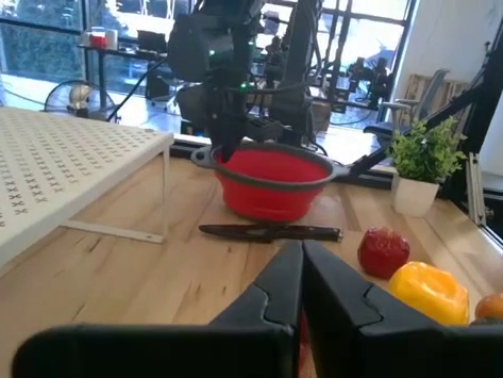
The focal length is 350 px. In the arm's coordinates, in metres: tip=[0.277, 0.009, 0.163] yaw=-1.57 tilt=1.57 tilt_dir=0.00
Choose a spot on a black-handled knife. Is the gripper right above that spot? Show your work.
Black-handled knife: pixel (258, 233)
Going straight down, the gripper lands: below the image
Gap right in the image ≈ -0.010 m
Gap up in the image ≈ 0.312 m
Image right, in the arm's axes = (cos(yaw), sin(yaw)) = (cos(-1.57), sin(-1.57)) = (0.001, -1.000)
Image up, in the arm's axes = (-sin(yaw), cos(yaw)) = (1.000, 0.001)
Move = gap right * image right + gap up * image up = -0.010 * (0.001, -1.000) + 0.312 * (1.000, 0.001) = (0.312, 0.010) m
New position = tip + move = (0.277, 0.009) + (0.312, 0.010) = (0.589, 0.019) m
Distance to move = sqrt(0.312^2 + 0.010^2) = 0.312 m
Lined up (within 0.02 m)? 0.312 >= 0.02, so no
